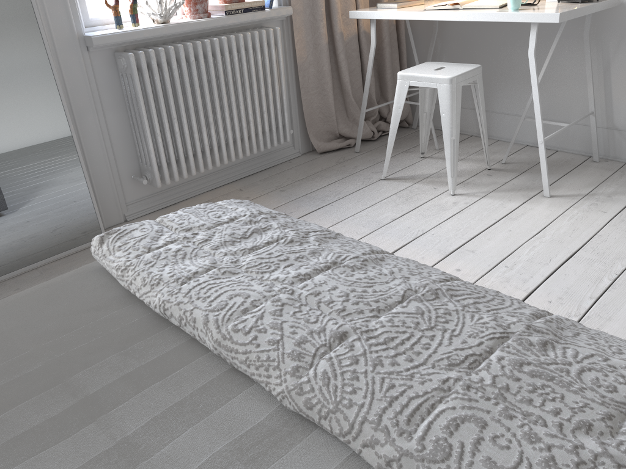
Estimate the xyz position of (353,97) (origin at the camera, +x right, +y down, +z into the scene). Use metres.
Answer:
(0.23, -0.77, 3.10)

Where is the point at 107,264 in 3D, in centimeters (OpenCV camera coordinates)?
(-36, 6, 95)

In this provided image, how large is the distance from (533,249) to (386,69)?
1.65 m

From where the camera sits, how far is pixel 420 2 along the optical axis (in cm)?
282

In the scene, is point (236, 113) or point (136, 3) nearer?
point (136, 3)

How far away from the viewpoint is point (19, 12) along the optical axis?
1.96m

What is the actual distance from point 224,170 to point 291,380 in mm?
2347

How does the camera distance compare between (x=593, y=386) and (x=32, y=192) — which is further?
(x=32, y=192)

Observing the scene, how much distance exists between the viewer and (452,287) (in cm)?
78

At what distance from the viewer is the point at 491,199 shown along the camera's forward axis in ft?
8.04

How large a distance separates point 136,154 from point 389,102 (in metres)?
1.49

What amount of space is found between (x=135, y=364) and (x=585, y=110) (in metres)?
2.76

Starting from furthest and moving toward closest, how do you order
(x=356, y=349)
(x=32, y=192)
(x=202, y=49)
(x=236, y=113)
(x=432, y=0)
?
(x=432, y=0), (x=236, y=113), (x=202, y=49), (x=32, y=192), (x=356, y=349)

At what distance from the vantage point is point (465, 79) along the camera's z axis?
2.44 m

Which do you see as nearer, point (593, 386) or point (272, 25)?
point (593, 386)

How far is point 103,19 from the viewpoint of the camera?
2.33m

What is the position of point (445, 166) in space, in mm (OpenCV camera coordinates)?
(702, -351, 2874)

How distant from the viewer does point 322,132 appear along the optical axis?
3207 millimetres

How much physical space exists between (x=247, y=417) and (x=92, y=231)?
6.29ft

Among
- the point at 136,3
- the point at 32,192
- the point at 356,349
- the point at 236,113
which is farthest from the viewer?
the point at 236,113

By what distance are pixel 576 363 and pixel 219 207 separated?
0.72 m

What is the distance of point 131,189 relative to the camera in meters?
2.54

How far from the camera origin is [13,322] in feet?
2.87
